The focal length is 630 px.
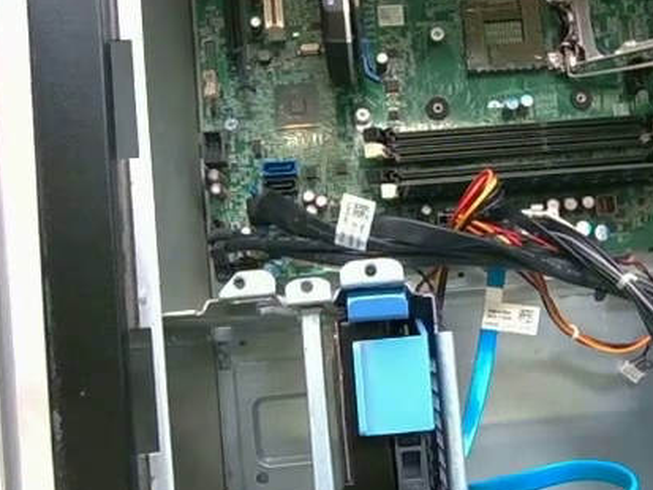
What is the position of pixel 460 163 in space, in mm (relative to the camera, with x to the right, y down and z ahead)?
(68, -41, 313)

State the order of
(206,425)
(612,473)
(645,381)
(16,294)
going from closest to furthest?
(612,473) < (206,425) < (645,381) < (16,294)

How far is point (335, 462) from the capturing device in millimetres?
171

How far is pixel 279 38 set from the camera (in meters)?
0.328

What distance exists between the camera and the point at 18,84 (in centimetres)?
35.8

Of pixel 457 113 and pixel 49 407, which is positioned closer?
pixel 49 407

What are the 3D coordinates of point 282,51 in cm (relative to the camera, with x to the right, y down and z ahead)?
(-2.2, -9.8, 33.1)

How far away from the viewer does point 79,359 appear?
158mm

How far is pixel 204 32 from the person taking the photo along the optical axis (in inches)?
13.20

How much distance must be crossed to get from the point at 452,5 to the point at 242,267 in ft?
0.567

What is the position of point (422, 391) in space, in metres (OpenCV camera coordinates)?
(0.027, 0.040, 0.169)

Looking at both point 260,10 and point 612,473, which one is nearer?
point 612,473

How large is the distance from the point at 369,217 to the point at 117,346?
0.365 feet

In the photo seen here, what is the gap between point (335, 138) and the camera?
1.060 ft

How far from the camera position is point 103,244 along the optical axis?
0.530ft

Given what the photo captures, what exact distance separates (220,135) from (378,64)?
86 mm

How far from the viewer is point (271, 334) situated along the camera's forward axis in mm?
323

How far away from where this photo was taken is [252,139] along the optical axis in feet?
1.065

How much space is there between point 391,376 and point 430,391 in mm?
12

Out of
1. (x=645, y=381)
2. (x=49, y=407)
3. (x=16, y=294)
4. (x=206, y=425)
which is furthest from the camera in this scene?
(x=16, y=294)

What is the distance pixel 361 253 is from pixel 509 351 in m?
0.119

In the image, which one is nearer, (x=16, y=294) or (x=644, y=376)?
(x=644, y=376)

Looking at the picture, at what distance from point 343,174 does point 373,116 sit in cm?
3.4
